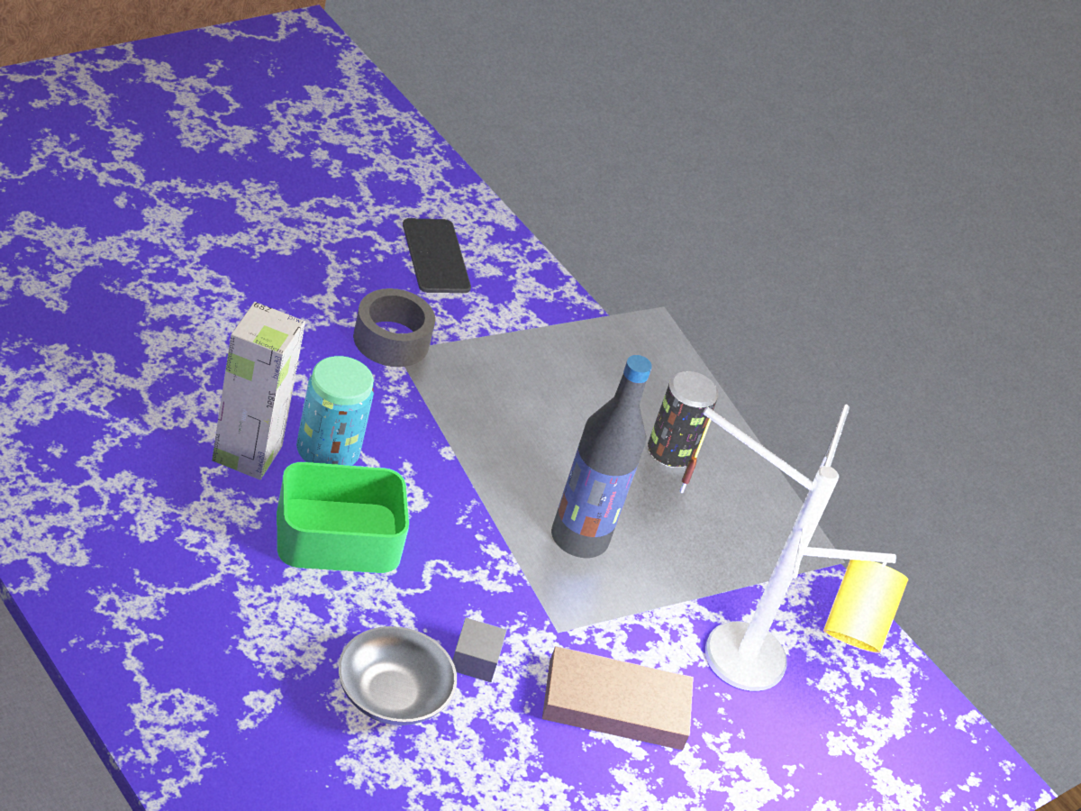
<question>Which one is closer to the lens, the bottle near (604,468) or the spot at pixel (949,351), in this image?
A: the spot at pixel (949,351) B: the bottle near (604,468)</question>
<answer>B: the bottle near (604,468)</answer>
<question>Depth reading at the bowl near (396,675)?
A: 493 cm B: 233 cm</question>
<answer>B: 233 cm</answer>
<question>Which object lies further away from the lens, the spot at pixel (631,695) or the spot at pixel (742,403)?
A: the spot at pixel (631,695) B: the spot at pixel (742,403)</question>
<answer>B: the spot at pixel (742,403)</answer>
